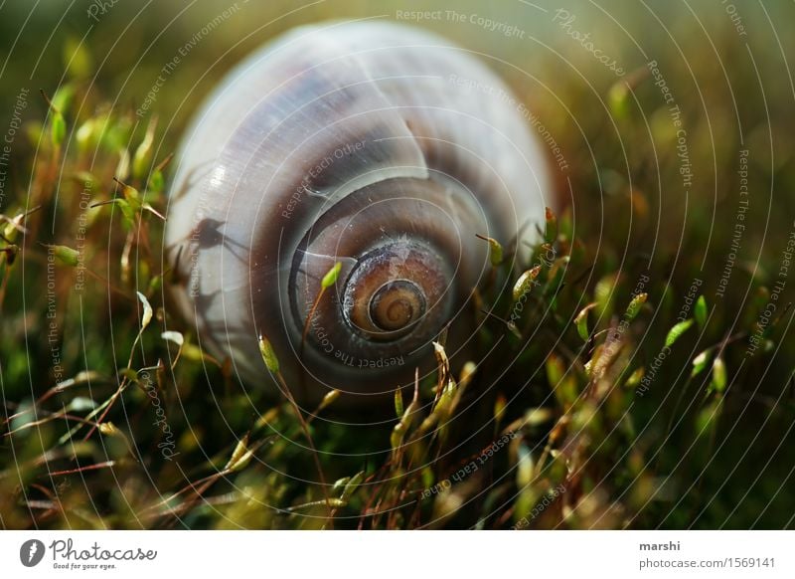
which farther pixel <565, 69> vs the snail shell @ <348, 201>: Pixel <565, 69>.
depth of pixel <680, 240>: 0.112 metres.
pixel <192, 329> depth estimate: 0.097 metres.
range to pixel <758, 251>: 0.112 metres.
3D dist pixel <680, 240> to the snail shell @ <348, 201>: 0.037 metres.
